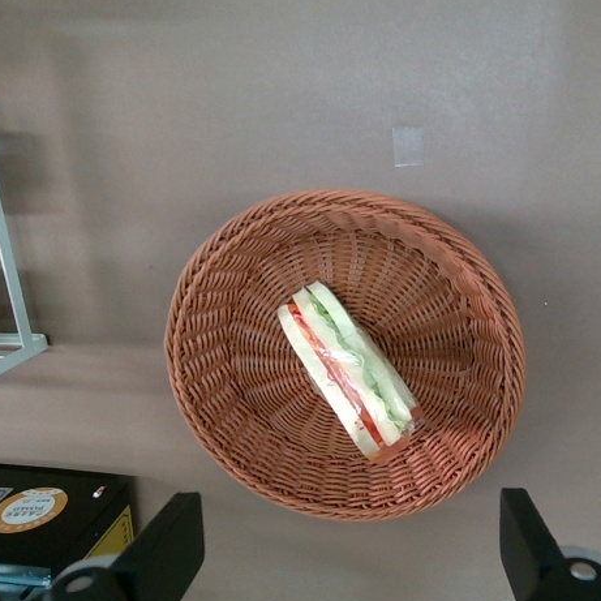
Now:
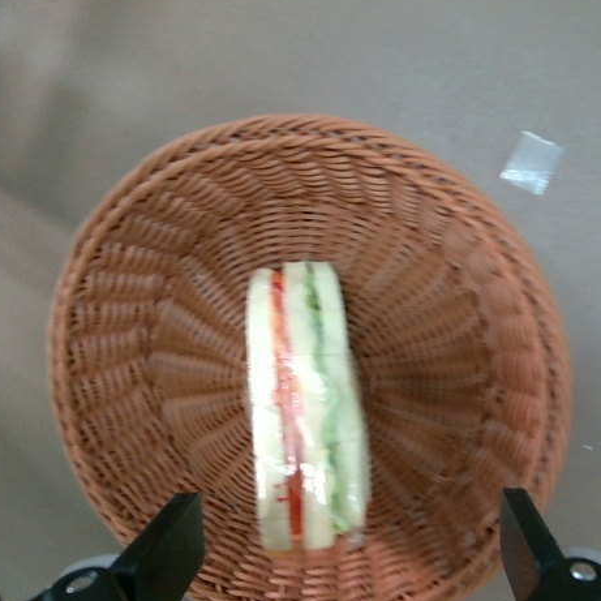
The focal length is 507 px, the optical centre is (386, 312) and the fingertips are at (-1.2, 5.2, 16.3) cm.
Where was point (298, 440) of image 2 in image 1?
[355, 393]
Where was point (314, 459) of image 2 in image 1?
[368, 398]
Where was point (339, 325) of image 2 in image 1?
[345, 316]
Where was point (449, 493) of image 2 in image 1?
[472, 378]
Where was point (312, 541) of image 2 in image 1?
[389, 441]
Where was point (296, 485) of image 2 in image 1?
[366, 417]
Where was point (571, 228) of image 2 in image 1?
[457, 173]
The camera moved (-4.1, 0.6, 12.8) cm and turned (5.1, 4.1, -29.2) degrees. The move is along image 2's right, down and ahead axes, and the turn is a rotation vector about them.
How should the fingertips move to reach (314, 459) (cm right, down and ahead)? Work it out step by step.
Same point in image 1: (368, 398)
Lens distortion: small
Corrected for the turn = (368, 398) rotated by (-5.1, -4.1, 29.2) degrees = (280, 415)
Shift in y = 415 - 459 = -44 px
Pixels from centre = 415 - 312 = 103 px
Depth = (focal length * move down - pixels from centre * move ahead) / shift = (507 * 0.6 - 103 * 12.8) / (-44) = (304.2 - 1318.4) / (-44) = -1014.2 / (-44) = 23.1 cm
Right of the camera = (x - centre x) * depth / focal length = (314 - 386) * 23.1 / 507 = -3.3 cm
Down from the camera = (y - centre y) * depth / focal length = (459 - 312) * 23.1 / 507 = 6.7 cm
Offset = (right, down, depth) - fingertips = (-3.3, 6.7, 23.1) - (-1.2, 5.2, 16.3) = (-2.1, 1.5, 6.8) cm
Would the fingertips close on that exact spot? no
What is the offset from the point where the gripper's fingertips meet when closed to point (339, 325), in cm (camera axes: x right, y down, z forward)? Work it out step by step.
Same point in image 1: (345, 316)
Lens distortion: small
Corrected for the turn = (345, 316) rotated by (-5.1, -4.1, 29.2) degrees = (302, 330)
Shift in x = 302 - 339 = -37 px
Pixels from centre = 302 - 386 = -84 px
Depth = (focal length * move right - pixels from centre * move ahead) / shift = (507 * (-4.1) - (-84) * 12.8) / (-37) = (-2078.7 - (-1075.2)) / (-37) = -1003.5 / (-37) = 27.1 cm
Right of the camera = (x - centre x) * depth / focal length = (339 - 386) * 27.1 / 507 = -2.5 cm
Down from the camera = (y - centre y) * depth / focal length = (325 - 312) * 27.1 / 507 = 0.7 cm
Offset = (right, down, depth) - fingertips = (-2.5, 0.7, 27.1) - (-1.2, 5.2, 16.3) = (-1.3, -4.5, 10.8) cm
Would the fingertips close on that exact spot? no
